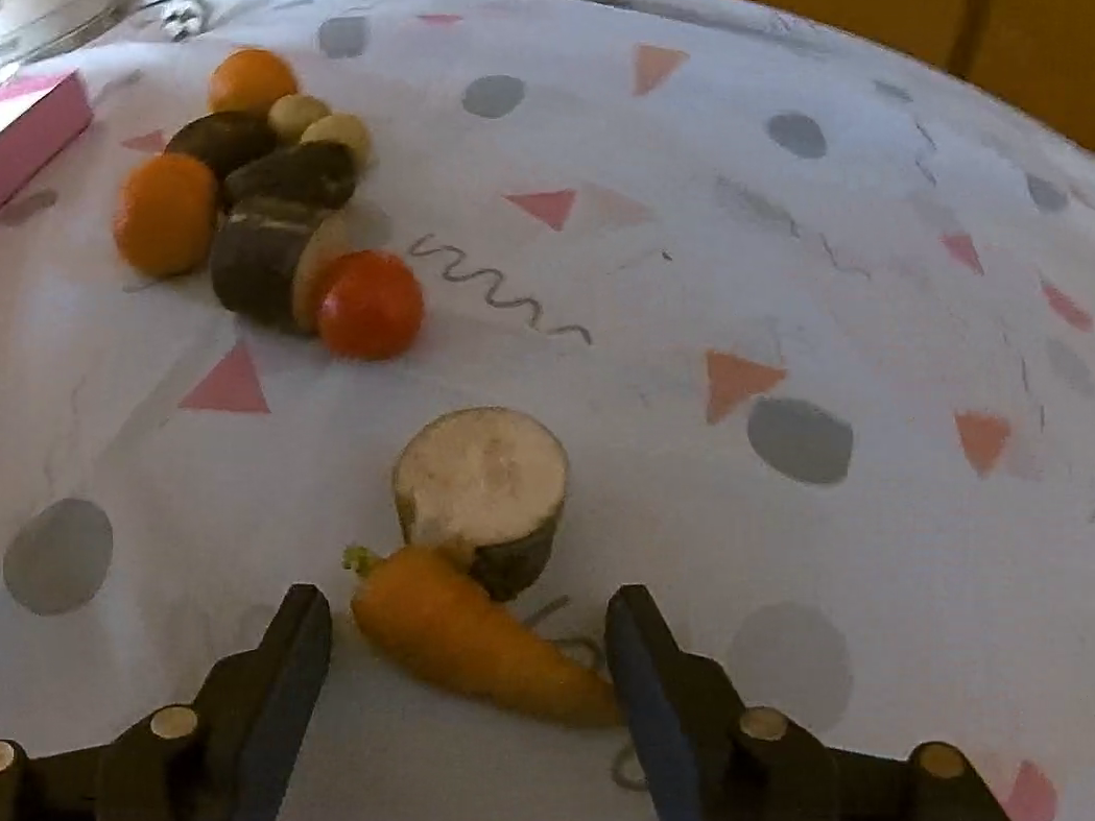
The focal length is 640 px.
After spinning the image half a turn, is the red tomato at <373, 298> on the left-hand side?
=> no
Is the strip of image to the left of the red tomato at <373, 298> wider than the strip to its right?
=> no
